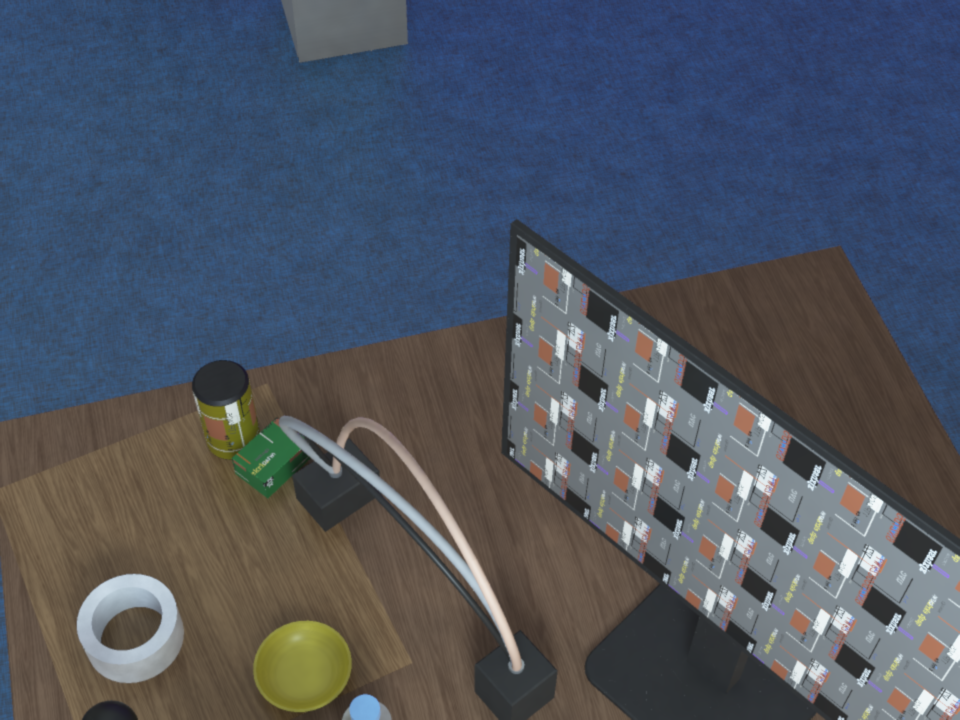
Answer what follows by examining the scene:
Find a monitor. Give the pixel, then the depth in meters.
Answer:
(722, 521), 1.287 meters

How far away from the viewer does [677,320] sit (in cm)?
184.2

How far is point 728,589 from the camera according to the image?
53.36 inches

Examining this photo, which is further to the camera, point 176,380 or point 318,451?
point 176,380

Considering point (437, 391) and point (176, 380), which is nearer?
point (437, 391)

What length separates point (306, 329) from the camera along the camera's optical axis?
286.5 centimetres

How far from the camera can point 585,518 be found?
1493 millimetres

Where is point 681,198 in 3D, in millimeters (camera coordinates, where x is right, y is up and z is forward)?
(444, 356, 3093)

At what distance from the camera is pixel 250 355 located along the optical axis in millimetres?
2824

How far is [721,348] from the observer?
1815mm

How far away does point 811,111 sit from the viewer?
3.262 metres

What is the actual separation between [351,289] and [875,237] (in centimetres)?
113.2

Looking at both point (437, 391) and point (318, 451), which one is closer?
point (318, 451)

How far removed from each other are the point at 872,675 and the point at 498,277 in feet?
5.855

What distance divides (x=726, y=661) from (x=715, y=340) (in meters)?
0.491

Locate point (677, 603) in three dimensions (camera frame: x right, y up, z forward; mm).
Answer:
(223, -275, 1586)

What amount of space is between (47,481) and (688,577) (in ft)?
2.571

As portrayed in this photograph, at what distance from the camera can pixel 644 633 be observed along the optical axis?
5.128ft

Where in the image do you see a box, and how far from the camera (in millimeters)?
(269, 460), 1662 millimeters
